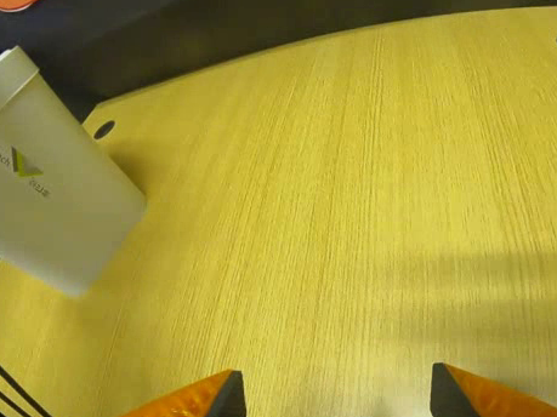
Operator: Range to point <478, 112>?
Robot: From where the picture was taken, point <478, 112> is about 36.6 cm away.
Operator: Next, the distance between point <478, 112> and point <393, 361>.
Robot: Measured point to point, point <478, 112> and point <393, 361> are 30.1 cm apart.
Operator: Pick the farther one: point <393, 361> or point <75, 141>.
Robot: As for point <393, 361> and point <75, 141>, the farther away is point <75, 141>.
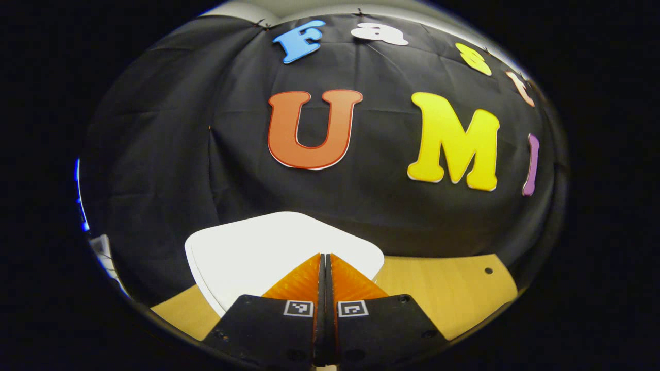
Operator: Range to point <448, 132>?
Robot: From where the picture was taken, point <448, 132> is about 34.4 cm away.
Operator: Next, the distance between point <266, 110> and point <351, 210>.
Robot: Measured point to point, point <266, 110> and point <351, 210> are 47.6 cm apart.
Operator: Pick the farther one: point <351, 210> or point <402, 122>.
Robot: As for point <351, 210> and point <402, 122>, the farther away is point <351, 210>.
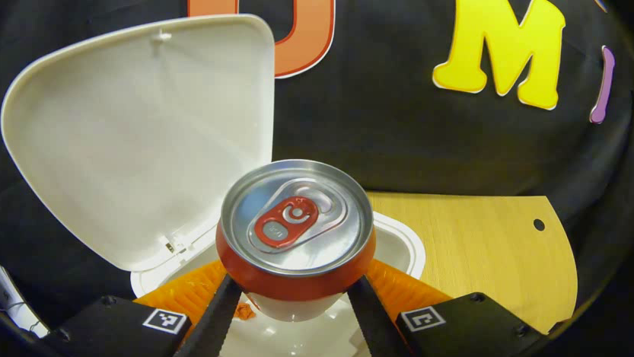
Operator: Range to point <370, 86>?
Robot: From where the picture was taken, point <370, 86> is about 36.5 cm away.
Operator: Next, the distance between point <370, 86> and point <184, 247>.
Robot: Measured point to point, point <370, 86> and point <184, 247> are 36.3 cm apart.
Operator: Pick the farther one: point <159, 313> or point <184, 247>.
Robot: As for point <159, 313> and point <184, 247>, the farther away is point <184, 247>.
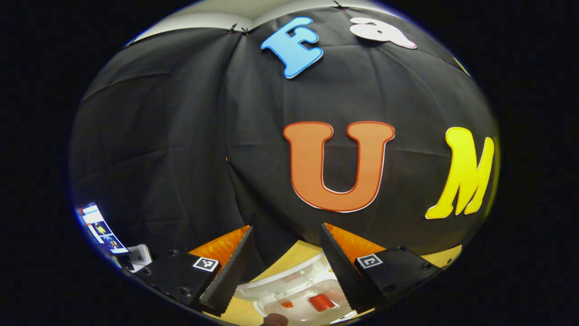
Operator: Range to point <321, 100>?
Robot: From where the picture was taken, point <321, 100> is about 32.8 cm away.
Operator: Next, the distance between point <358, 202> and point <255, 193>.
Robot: Measured point to point, point <358, 202> and point <255, 193> are 35.9 cm apart.
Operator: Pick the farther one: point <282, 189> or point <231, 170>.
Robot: As for point <282, 189> and point <231, 170>, the farther away is point <231, 170>.
